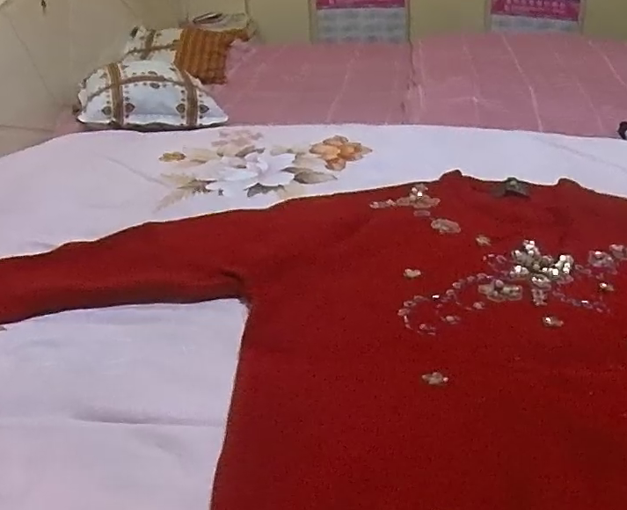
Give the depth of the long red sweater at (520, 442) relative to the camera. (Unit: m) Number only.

0.376

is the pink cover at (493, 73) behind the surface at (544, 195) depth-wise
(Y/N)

Y

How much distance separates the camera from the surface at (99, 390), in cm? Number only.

46.3

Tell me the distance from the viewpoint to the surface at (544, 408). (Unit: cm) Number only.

39.9

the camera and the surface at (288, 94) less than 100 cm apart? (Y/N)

N

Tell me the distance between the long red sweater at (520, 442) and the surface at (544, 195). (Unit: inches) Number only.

13.7

